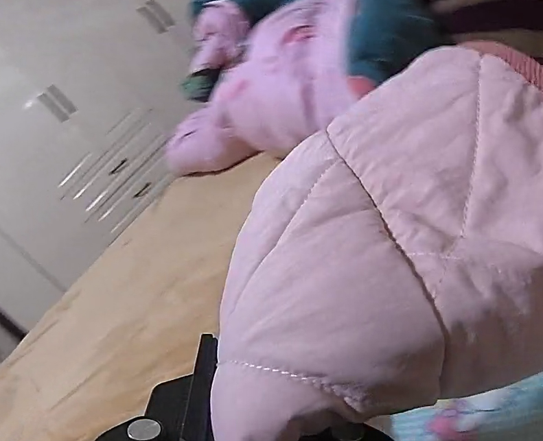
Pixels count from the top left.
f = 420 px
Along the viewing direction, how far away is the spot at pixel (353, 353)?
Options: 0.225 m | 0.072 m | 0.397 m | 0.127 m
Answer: 0.072 m
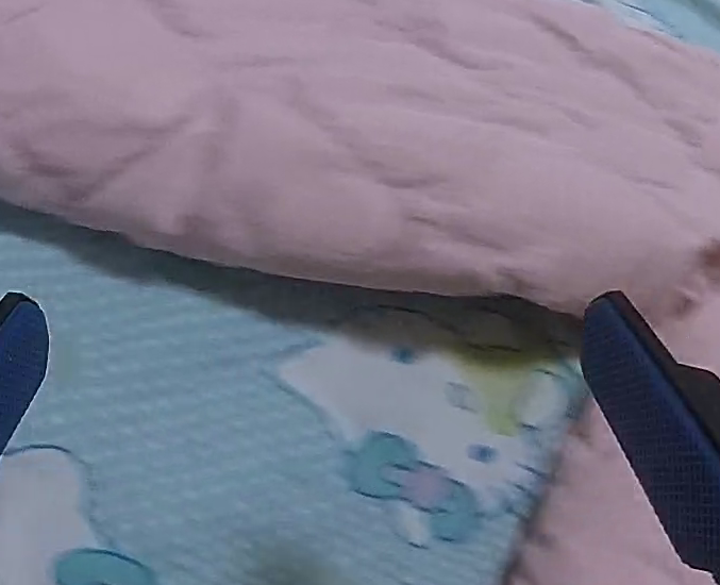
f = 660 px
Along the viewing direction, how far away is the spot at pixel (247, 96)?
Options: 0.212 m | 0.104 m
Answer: 0.212 m
